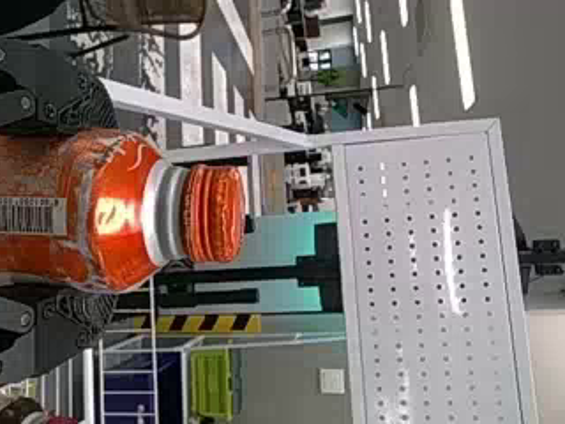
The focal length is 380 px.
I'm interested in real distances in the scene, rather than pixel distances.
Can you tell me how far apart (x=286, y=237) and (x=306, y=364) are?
677mm

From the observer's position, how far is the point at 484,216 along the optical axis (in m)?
0.45

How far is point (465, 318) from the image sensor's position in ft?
1.45

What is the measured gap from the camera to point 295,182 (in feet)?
24.96

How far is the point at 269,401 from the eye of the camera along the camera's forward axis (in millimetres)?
2038

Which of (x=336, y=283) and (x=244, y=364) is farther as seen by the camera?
(x=244, y=364)

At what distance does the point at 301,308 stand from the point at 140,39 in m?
2.10

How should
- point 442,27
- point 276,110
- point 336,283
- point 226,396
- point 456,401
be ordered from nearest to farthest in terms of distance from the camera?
point 456,401 < point 336,283 < point 226,396 < point 442,27 < point 276,110

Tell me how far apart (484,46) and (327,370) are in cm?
341.2

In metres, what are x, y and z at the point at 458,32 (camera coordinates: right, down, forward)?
(1.819, -1.869, 4.087)

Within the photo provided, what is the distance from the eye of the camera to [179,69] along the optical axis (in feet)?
10.72

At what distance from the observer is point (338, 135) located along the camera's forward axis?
0.47 meters

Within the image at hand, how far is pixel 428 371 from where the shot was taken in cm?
44.1

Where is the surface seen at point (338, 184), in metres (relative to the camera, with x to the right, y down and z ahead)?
(0.066, -0.033, 0.469)

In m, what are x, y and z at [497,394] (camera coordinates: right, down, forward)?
(0.233, 0.199, 0.432)

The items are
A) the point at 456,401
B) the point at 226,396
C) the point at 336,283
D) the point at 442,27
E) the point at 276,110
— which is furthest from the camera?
the point at 276,110

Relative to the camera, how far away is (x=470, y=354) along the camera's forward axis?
438 mm

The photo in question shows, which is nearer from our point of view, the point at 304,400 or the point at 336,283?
the point at 336,283

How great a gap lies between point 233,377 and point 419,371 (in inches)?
61.54

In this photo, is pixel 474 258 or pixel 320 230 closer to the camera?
pixel 474 258

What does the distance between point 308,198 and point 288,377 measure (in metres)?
5.78

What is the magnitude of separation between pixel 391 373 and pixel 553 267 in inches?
43.01

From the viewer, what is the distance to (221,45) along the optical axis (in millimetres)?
4750
